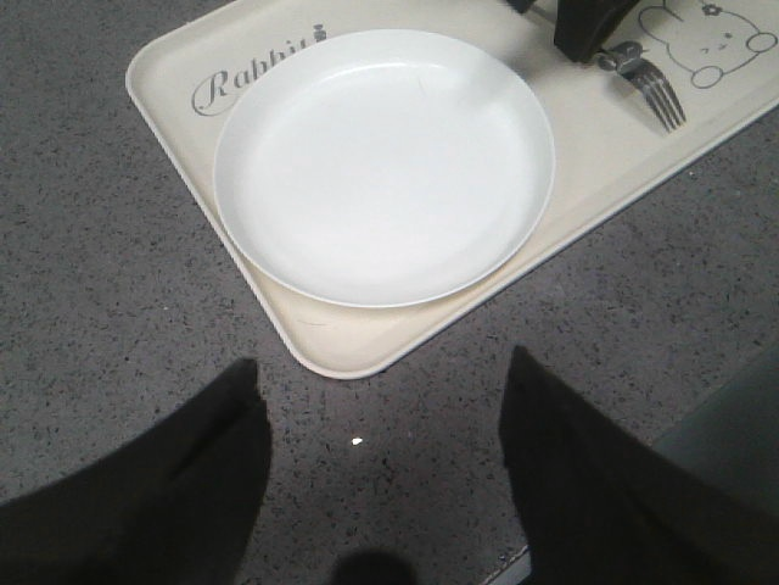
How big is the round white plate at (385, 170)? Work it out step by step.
Physical span ~ 17.9 cm
Opposite edges: (216, 168), (553, 168)
Apparent span = 553 - 216 = 337 px
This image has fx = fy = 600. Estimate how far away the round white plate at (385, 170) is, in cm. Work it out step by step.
Depth = focal length * physical span / apparent span = 600 * 17.9 / 337 = 31.9 cm
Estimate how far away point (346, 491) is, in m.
0.260
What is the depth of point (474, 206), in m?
0.319
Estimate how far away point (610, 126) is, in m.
0.340
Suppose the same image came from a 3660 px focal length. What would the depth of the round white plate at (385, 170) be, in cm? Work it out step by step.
Depth = focal length * physical span / apparent span = 3660 * 17.9 / 337 = 194.4 cm
